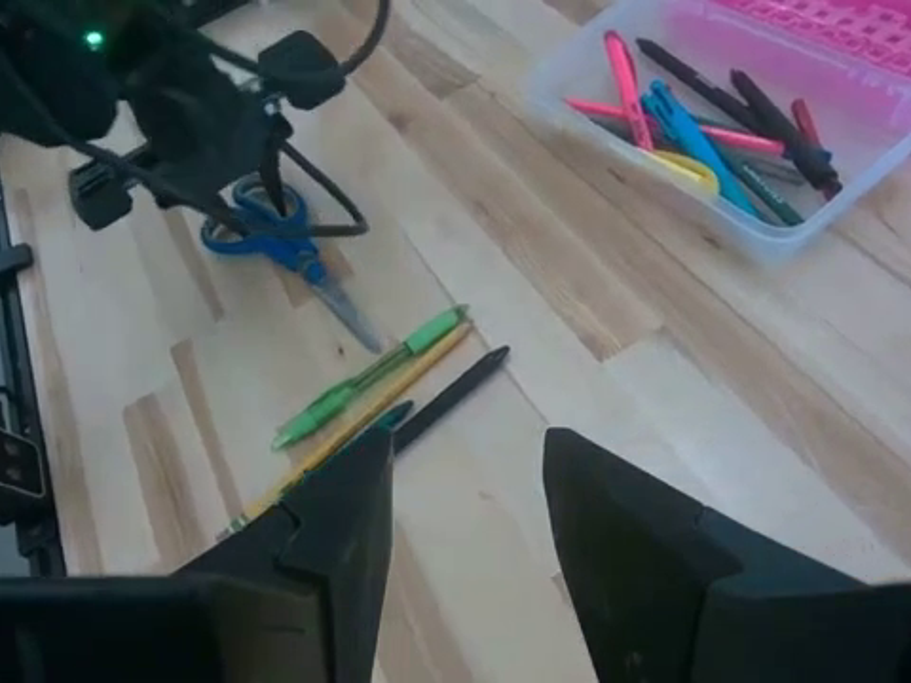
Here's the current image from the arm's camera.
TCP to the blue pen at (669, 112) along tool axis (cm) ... 32.7
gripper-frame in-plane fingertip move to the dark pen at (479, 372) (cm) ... right 2.7, down 8.3
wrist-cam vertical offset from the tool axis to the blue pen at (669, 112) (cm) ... up 5.8
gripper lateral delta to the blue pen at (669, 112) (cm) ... right 15.4
